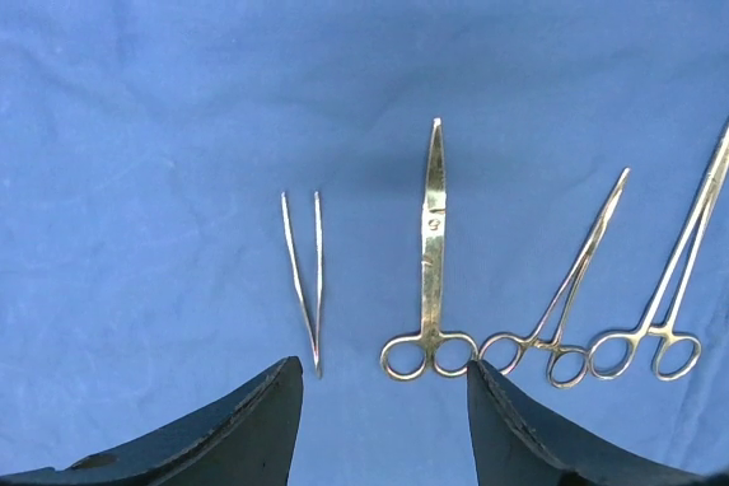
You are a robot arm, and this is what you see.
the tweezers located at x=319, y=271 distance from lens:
9.6 in
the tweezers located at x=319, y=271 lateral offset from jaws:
1.4 in to the left
